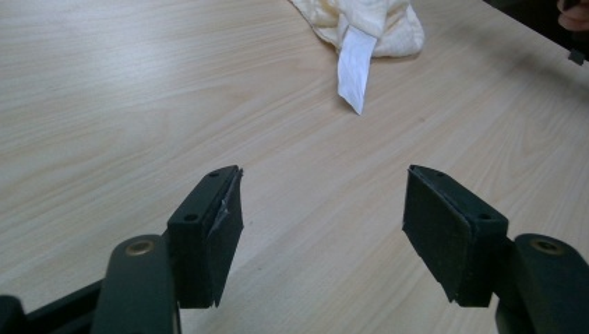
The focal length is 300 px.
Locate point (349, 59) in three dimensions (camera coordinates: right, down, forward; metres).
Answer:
(0.048, -0.093, 0.260)

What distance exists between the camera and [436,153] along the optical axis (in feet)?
0.760

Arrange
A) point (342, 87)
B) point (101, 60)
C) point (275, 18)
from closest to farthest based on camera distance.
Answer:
point (101, 60) < point (342, 87) < point (275, 18)

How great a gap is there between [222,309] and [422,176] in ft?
0.332

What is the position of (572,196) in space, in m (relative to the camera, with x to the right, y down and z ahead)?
(0.225, 0.024, 0.243)

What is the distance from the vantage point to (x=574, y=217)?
0.746 feet

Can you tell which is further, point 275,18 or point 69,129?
point 275,18

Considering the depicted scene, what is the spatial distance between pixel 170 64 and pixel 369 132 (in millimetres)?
153

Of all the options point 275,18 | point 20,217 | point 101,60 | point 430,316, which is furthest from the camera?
point 275,18

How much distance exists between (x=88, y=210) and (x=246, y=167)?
82 mm

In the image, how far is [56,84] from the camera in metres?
0.181

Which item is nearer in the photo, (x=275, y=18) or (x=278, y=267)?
(x=278, y=267)

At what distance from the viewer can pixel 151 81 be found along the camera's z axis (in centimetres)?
20.2

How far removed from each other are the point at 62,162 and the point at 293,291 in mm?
134

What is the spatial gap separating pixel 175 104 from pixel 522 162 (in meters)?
0.278

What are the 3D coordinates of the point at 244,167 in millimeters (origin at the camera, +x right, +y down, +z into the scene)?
(-29, 0, 180)

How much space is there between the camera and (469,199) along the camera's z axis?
3.06 inches

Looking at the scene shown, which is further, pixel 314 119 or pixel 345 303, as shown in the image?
pixel 314 119

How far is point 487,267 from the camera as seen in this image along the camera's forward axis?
0.070 m

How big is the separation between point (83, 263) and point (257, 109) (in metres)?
0.133

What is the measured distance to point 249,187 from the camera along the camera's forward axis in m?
0.172

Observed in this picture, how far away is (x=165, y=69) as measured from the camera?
8.38 inches

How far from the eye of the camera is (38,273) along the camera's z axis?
0.123 metres
